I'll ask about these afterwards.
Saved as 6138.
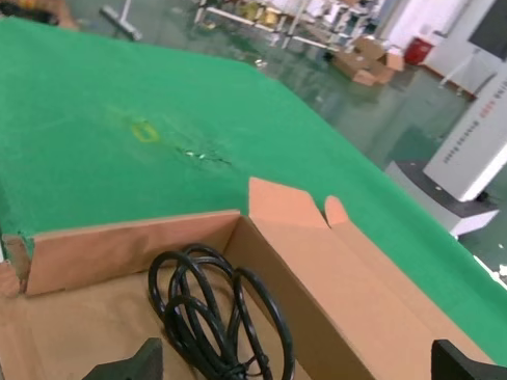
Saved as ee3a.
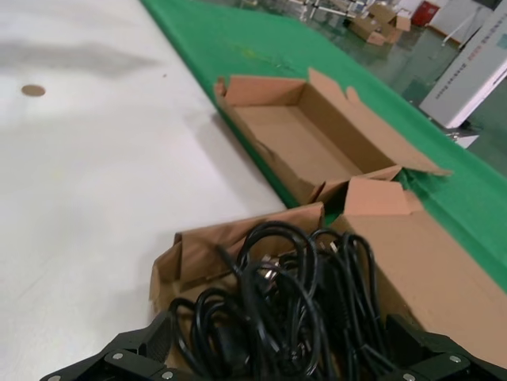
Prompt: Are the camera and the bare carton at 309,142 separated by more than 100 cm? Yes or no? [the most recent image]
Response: no

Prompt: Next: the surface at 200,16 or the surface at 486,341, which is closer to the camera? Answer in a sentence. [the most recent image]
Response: Between the surface at 200,16 and the surface at 486,341, the one that comes first in depth is the surface at 486,341.

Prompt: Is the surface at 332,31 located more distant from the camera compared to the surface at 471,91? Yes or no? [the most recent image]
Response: yes

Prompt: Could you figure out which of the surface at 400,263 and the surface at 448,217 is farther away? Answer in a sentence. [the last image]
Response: Of the surface at 400,263 and the surface at 448,217, the camera is farther from the surface at 448,217.

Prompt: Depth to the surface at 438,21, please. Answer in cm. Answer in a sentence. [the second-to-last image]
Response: The surface at 438,21 sits 625.4 cm from the camera.

